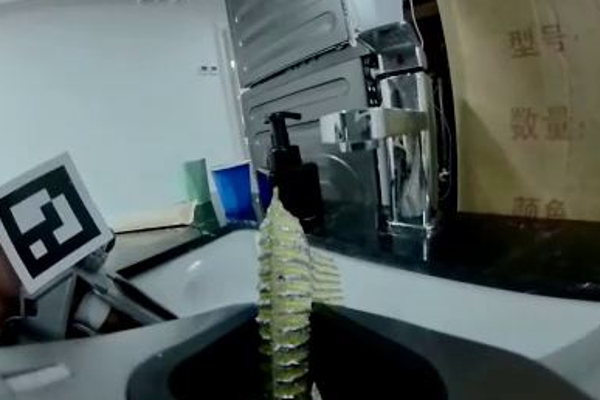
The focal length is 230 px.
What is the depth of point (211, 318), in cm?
7.9
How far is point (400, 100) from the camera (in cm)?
19.2
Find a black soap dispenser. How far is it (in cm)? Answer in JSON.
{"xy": [296, 180], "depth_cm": 28.6}
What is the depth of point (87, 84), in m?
1.41
